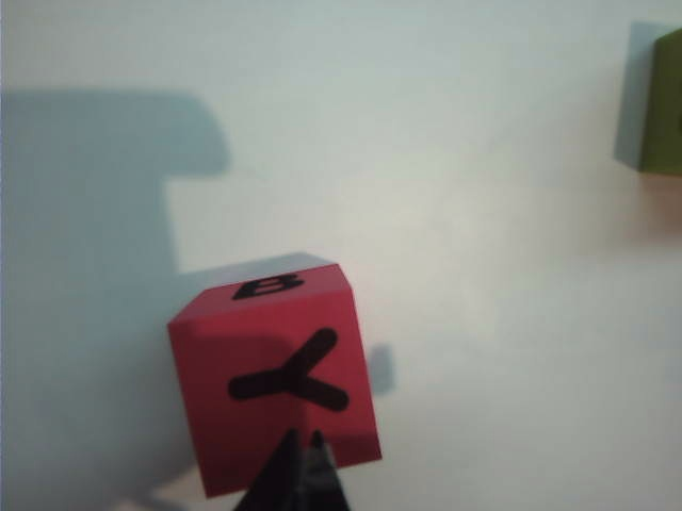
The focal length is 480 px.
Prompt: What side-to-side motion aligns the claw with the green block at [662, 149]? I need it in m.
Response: 0.123 metres to the right

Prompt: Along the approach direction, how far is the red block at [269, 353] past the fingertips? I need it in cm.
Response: 3.8 centimetres

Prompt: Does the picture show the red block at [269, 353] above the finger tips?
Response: yes

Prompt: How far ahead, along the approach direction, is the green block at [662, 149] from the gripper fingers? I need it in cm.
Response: 11.2 centimetres

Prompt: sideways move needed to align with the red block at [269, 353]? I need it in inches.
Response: 0.5 inches to the left

